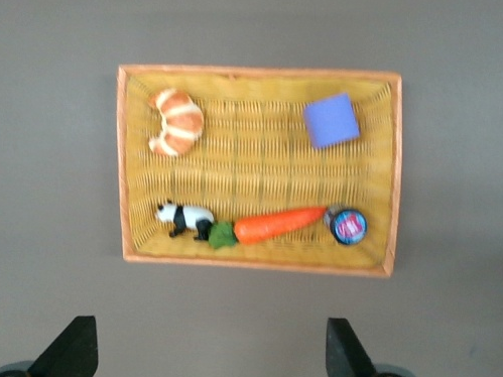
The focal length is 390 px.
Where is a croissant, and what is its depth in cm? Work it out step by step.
Pixel: (182, 116)
Opposite edges: (176, 90), (176, 155)
Span in the image = 155 - 90 = 65 px
Actual span ~ 9.4 cm
Depth = focal length * actual span / span in the image = 390 * 9.4 / 65 = 56.4 cm
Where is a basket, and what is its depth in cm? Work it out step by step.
Pixel: (254, 163)
Opposite edges: (118, 163), (400, 175)
Span in the image = sqrt((400 - 118)**2 + (175 - 163)**2) = 282 px
Actual span ~ 39.5 cm
Depth = focal length * actual span / span in the image = 390 * 39.5 / 282 = 54.6 cm
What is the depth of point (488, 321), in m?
0.605
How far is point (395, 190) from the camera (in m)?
0.534
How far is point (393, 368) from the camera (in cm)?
62.5
